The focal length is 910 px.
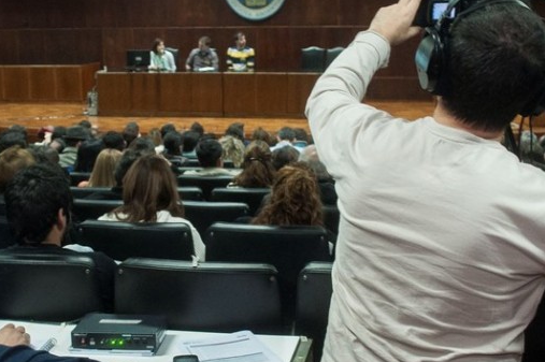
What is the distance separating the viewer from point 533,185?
1.42m

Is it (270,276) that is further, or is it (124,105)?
(124,105)

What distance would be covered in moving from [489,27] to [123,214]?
9.23 feet

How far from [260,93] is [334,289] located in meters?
11.0

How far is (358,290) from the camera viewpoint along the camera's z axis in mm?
1595

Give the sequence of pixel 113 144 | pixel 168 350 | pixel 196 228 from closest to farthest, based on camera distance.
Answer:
pixel 168 350 → pixel 196 228 → pixel 113 144

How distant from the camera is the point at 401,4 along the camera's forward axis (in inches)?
71.5

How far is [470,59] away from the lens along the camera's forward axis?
4.83 ft

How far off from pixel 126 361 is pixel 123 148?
4.36 m

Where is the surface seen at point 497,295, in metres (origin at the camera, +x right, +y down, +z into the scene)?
(0.36, 0.18, 1.48)

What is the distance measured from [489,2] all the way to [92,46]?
14022 millimetres

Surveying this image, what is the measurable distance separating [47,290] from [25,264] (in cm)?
12

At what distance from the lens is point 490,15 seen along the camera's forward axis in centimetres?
147

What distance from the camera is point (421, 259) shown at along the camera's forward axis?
1481 millimetres

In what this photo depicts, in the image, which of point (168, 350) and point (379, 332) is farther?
point (168, 350)

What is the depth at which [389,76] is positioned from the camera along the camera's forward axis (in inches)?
540

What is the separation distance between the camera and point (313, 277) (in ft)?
9.55

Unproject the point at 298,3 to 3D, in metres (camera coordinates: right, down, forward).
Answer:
(0.40, -2.73, 14.00)

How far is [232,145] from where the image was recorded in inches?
271

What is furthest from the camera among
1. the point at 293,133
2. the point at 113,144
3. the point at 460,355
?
the point at 293,133

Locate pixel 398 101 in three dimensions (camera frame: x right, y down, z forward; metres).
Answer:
(1.86, -1.18, 13.57)

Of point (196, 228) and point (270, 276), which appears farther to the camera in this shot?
point (196, 228)

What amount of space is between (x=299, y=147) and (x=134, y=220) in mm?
3771
